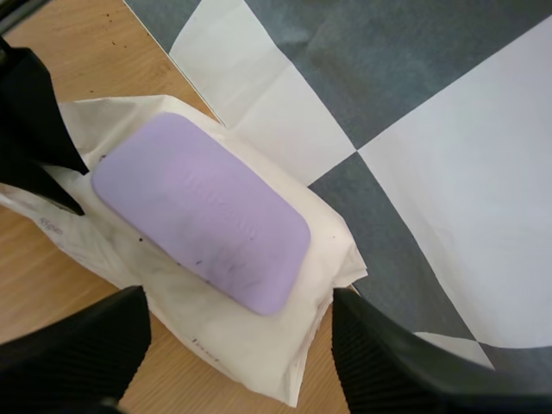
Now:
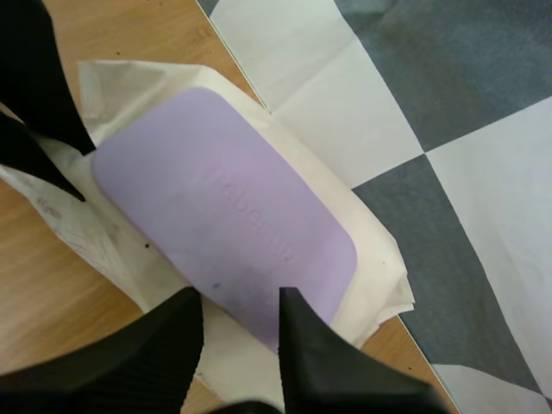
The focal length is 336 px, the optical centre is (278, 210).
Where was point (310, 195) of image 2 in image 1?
[259, 191]
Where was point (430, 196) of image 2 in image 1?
[367, 186]
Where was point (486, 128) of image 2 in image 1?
[395, 125]
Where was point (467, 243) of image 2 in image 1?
[400, 222]
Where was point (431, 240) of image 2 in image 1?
[374, 223]
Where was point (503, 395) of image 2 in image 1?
[451, 350]
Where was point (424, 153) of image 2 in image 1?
[356, 151]
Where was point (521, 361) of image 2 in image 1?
[457, 316]
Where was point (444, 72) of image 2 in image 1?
[358, 84]
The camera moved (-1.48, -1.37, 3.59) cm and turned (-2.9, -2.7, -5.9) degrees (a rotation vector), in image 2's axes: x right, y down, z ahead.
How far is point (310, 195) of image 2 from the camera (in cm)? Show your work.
Same point in image 1: (259, 191)
Lens distortion: small
Without the rotation = (259, 191) rotated by (2.9, 2.7, 5.9) degrees = (278, 173)
Parallax in x = 278 - 310 = -32 px
Pixels from centre = 278 - 278 = 0 px
Depth = (focal length × move right - pixels from centre × move ahead) / parallax = (336 × (-1.48) - 0 × 3.59) / (-32) = (-497.28 - 0) / (-32) = -497.28 / (-32) = 15.5 cm
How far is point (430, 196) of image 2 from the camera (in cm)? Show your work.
Same point in image 1: (367, 186)
Lens distortion: small
Without the rotation = (367, 186) rotated by (2.9, 2.7, 5.9) degrees = (387, 179)
Parallax in x = 387 - 430 = -43 px
Pixels from centre = 387 - 278 = 109 px
Depth = (focal length × move right - pixels from centre × move ahead) / parallax = (336 × (-1.48) - 109 × 3.59) / (-43) = (-497.28 - 391.31) / (-43) = -888.59 / (-43) = 20.7 cm
